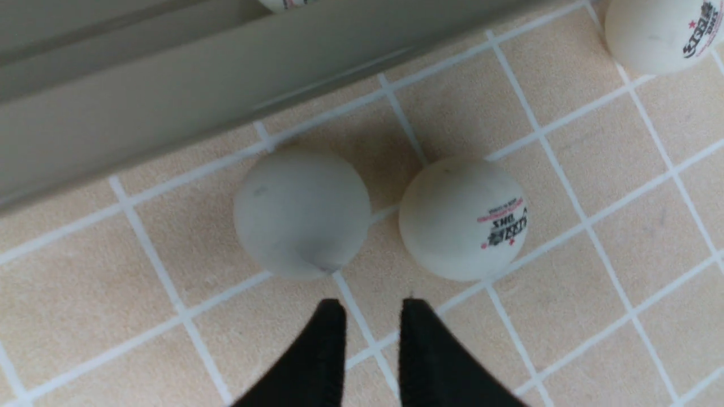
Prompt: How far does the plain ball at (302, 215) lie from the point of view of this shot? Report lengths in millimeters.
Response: 135

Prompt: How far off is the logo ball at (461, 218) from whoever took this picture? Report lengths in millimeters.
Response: 145

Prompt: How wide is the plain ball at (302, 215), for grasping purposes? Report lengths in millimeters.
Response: 38

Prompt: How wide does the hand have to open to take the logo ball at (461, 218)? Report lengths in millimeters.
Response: 39

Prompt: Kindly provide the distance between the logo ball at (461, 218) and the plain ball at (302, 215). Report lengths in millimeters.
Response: 45

